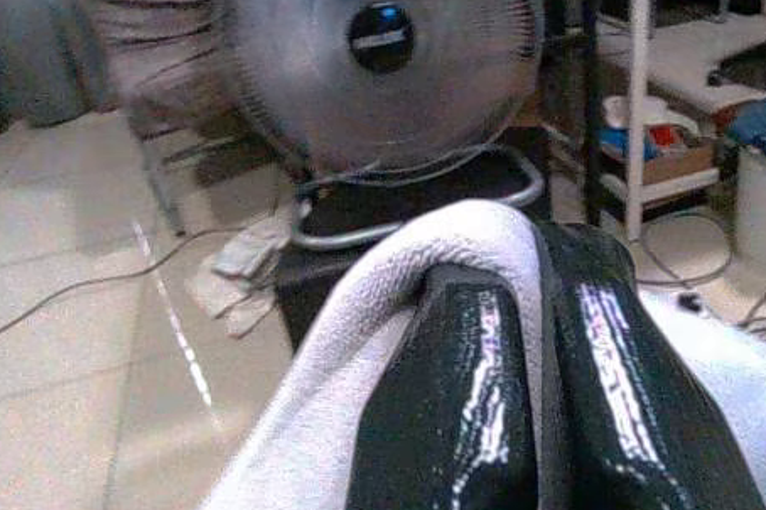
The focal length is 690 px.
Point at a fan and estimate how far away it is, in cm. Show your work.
Pixel: (383, 12)
Edge pixels: (226, 27), (542, 30)
Span in the image = sqrt((542 - 226)**2 + (30 - 27)**2) = 316 px
Physical span ~ 43.5 cm
Depth = focal length * physical span / span in the image = 690 * 43.5 / 316 = 95.0 cm
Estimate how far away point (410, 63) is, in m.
0.948
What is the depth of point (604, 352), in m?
0.067
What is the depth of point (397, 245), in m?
0.091
